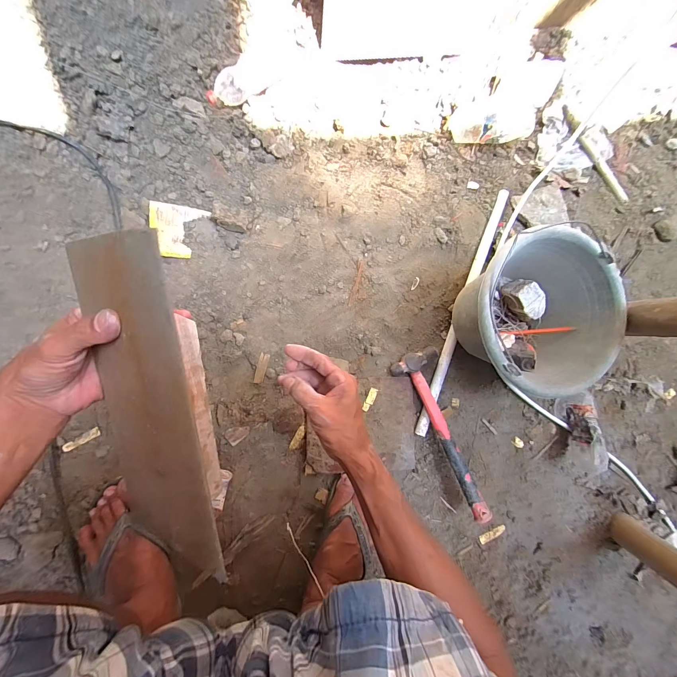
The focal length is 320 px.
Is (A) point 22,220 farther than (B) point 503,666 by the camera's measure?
Yes

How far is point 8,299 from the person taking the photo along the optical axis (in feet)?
1.658

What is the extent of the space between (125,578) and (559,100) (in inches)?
46.22

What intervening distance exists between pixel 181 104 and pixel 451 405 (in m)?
0.711

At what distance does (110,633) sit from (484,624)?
0.342 meters

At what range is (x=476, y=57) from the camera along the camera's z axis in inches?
24.94

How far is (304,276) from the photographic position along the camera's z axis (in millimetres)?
595

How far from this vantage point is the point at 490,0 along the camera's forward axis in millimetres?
605

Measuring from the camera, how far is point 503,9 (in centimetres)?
61.5

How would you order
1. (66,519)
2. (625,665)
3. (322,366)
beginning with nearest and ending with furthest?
(322,366), (66,519), (625,665)

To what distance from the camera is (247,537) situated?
1.792ft

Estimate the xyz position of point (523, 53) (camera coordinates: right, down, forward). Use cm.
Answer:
(38.1, -58.8, 65.3)

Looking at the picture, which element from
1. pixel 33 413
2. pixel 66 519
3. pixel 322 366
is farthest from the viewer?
pixel 66 519

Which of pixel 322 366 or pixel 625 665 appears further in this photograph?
pixel 625 665

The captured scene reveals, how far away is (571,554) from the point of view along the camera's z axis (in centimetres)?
62.9

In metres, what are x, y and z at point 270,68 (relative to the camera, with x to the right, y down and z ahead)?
(-0.117, -0.461, 0.541)

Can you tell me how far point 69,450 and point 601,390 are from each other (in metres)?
0.998

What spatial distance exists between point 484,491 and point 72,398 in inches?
26.42

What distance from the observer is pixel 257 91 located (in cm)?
54.6

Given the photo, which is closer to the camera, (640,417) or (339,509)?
(339,509)

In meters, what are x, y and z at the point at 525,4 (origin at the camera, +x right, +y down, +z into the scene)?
(0.359, -0.643, 0.609)

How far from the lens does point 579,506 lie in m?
0.644

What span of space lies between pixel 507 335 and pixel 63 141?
80.1cm
